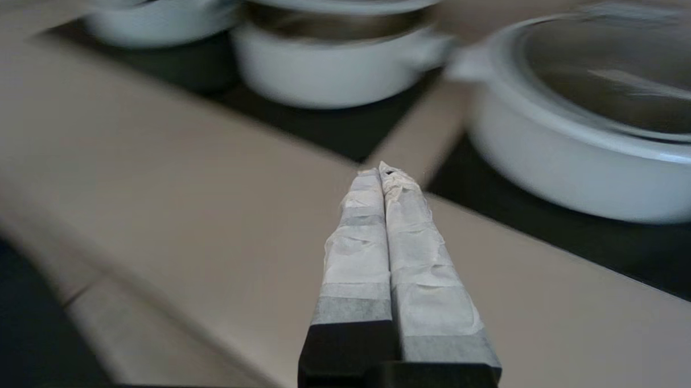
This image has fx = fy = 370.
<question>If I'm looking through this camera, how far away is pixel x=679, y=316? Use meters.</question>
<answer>0.328 m.</answer>
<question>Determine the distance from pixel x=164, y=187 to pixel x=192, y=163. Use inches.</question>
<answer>1.9 in.</answer>
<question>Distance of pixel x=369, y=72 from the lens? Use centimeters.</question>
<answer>54.4 cm.</answer>
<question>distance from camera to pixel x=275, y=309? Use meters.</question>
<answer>0.355 m.</answer>
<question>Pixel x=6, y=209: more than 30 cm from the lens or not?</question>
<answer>Yes.</answer>
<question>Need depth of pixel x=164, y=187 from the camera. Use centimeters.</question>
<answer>46.4 cm.</answer>
